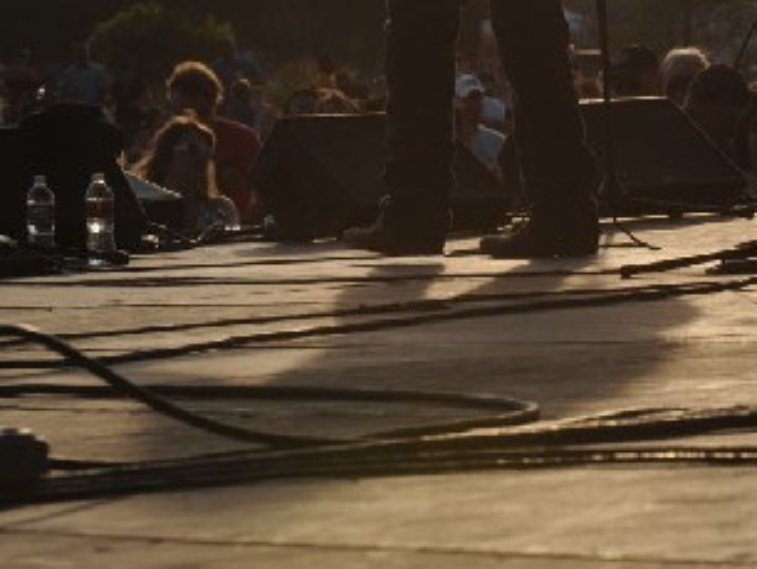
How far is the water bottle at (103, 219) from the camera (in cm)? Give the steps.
Opposite edges: (95, 173), (102, 265)
Actual size ~ 29.6 cm
Size in the image = sqrt((102 - 95)**2 + (265 - 173)**2) = 92 px
Focal length ~ 3320 px
Distance from the camera = focal length * actual size / size in the image = 3320 * 29.6 / 92 = 1068.2 cm
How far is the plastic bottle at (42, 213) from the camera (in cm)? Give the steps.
Opposite edges: (41, 175), (40, 250)
Actual size ~ 23.8 cm
Size in the image = sqrt((41 - 40)**2 + (250 - 175)**2) = 75 px
Distance from the camera = focal length * actual size / size in the image = 3320 * 23.8 / 75 = 1053.5 cm
